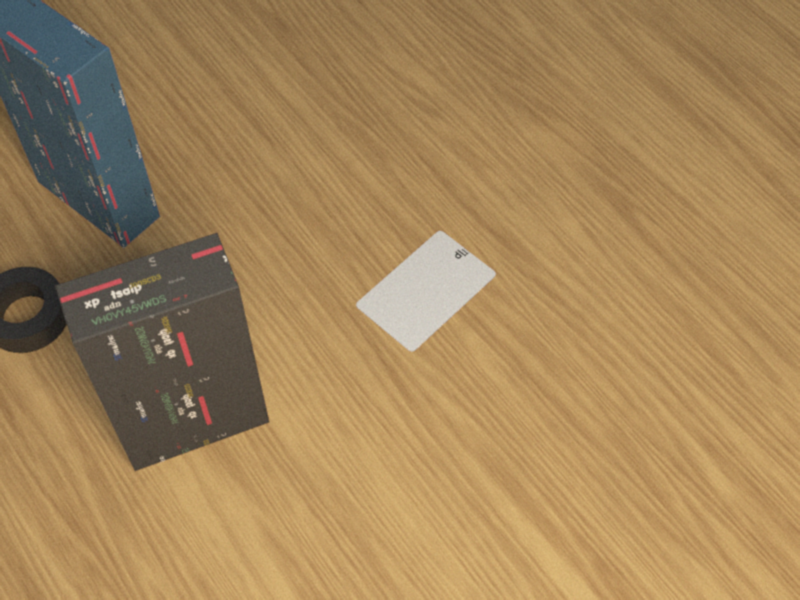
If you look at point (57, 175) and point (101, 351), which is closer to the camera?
point (101, 351)

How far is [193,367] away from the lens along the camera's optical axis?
683 mm

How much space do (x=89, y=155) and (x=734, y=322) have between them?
17.24 inches

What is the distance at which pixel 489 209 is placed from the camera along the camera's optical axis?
0.86 m

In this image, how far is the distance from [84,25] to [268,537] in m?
0.46

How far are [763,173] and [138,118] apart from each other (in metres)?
0.47

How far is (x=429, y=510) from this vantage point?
744mm

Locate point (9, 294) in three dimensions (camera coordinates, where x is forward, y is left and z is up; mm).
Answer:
(816, 265, 4)

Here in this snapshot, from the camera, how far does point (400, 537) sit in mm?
735

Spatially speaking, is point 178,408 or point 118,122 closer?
point 178,408

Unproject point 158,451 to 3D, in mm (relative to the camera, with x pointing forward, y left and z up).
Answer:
(748, 150, -94)

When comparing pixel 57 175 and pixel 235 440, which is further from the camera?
pixel 57 175

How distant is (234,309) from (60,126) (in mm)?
200

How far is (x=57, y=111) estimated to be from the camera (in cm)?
74.2

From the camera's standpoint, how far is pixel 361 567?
28.55 inches

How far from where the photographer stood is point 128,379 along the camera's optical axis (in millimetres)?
667

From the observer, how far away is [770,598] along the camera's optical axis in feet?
2.34

